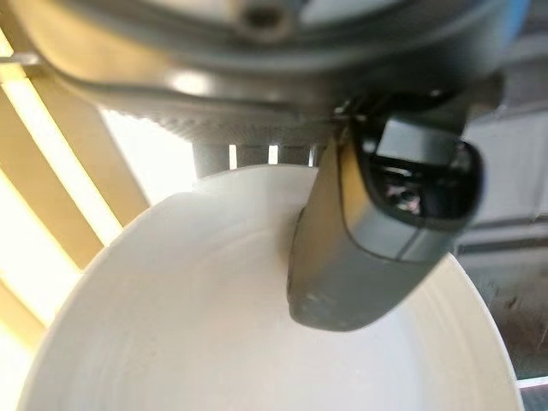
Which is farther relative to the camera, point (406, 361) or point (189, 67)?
point (406, 361)

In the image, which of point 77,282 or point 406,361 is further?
point 406,361

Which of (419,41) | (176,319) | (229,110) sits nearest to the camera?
(419,41)

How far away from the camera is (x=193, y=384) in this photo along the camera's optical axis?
105 mm

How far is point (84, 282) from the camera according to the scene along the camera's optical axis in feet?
0.268

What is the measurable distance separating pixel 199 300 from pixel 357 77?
0.101 m

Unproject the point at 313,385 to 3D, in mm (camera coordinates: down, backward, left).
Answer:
(75, -118, -12)

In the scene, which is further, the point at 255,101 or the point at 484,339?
the point at 484,339

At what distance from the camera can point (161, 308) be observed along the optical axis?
0.106m

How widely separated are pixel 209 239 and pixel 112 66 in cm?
6.7

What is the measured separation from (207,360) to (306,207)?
0.254 ft

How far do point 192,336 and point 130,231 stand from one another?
0.052m

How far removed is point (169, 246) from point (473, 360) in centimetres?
14.3

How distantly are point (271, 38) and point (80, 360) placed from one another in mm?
111

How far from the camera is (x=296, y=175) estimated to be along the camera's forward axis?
97 millimetres

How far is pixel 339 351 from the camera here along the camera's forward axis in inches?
4.82

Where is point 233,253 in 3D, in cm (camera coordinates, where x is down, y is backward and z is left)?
(1.6, -11.8, 2.4)

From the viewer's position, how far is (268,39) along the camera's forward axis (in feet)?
0.202

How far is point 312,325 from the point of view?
0.103 meters

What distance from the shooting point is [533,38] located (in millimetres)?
162

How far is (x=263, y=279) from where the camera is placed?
121mm

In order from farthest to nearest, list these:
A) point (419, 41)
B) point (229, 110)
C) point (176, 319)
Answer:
point (176, 319)
point (229, 110)
point (419, 41)

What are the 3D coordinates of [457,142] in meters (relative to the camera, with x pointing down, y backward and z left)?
(-0.018, -0.064, -0.042)
